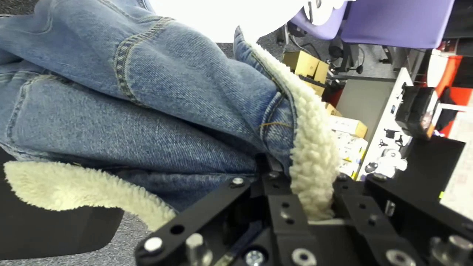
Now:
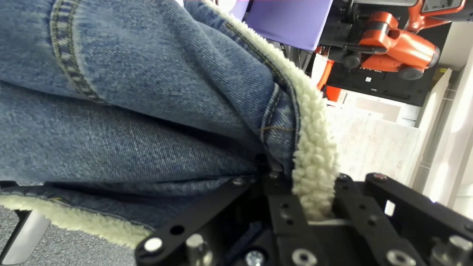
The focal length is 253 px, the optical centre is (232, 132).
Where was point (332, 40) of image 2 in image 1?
[461, 31]
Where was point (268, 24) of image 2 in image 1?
[369, 29]
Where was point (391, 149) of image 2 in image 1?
out of view
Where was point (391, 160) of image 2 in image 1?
out of view
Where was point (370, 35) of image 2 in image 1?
out of view
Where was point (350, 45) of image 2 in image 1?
out of view
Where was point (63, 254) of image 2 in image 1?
out of view
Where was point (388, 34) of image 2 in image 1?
out of view
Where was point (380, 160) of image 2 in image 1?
out of view
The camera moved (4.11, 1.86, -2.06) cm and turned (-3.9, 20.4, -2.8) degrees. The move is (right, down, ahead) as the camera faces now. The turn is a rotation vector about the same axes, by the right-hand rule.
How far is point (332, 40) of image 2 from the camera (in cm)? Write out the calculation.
Same point in image 1: (461, 31)
Lens distortion: small
Corrected for the turn = (461, 31) rotated by (3.9, -20.4, 2.8) degrees = (340, 41)
Shift in x = 340 - 332 = 8 px, too small to triangulate
Depth by eye ≈ 166.9 cm
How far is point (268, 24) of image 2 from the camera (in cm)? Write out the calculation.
Same point in image 1: (369, 29)
Lens distortion: small
Corrected for the turn = (369, 29) rotated by (3.9, -20.4, 2.8) degrees = (274, 26)
Shift in x = 274 - 268 = 6 px, too small to triangulate
Depth by eye ≈ 158.0 cm
